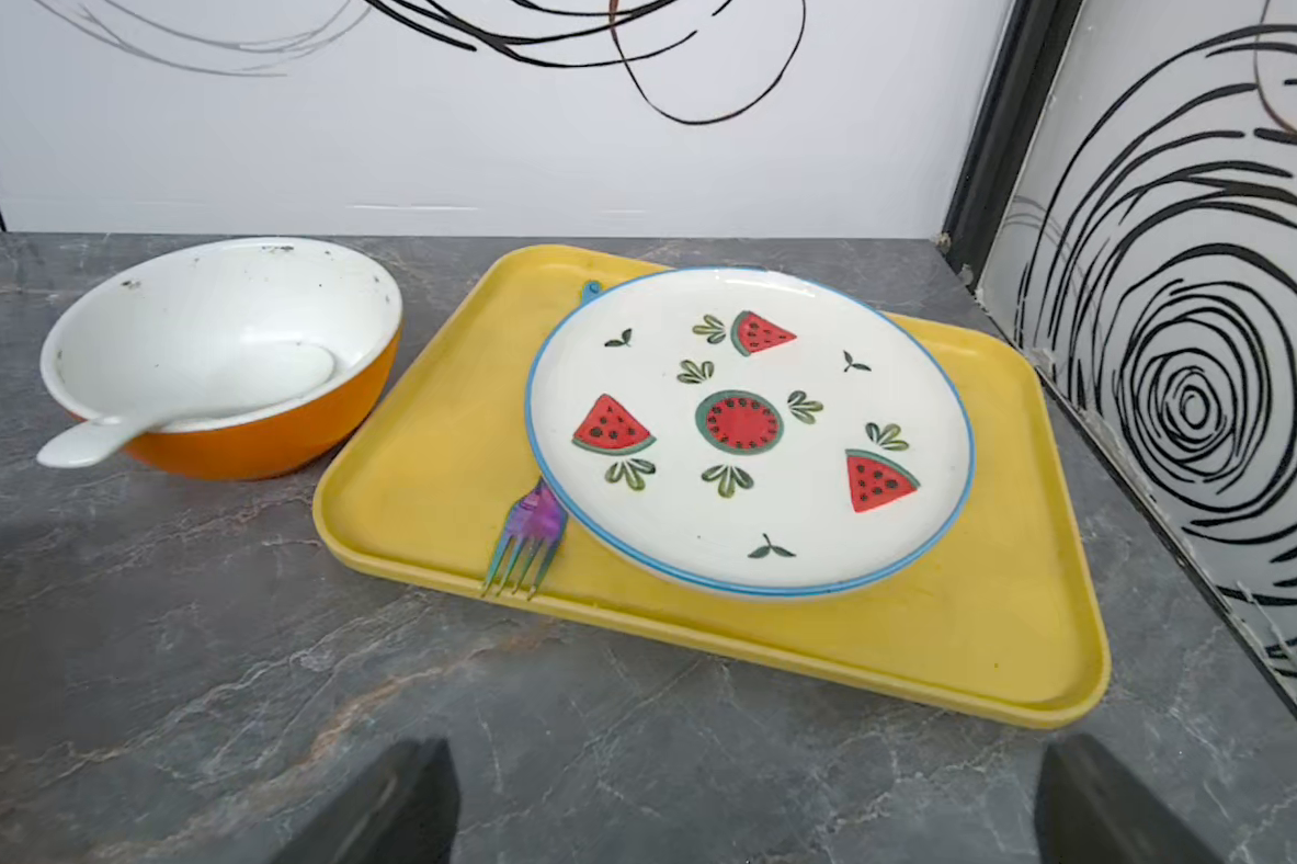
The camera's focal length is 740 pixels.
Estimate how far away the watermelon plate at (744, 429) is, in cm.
33.0
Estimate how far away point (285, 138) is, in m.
0.44
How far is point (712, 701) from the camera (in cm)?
25.6
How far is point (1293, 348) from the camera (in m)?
0.34
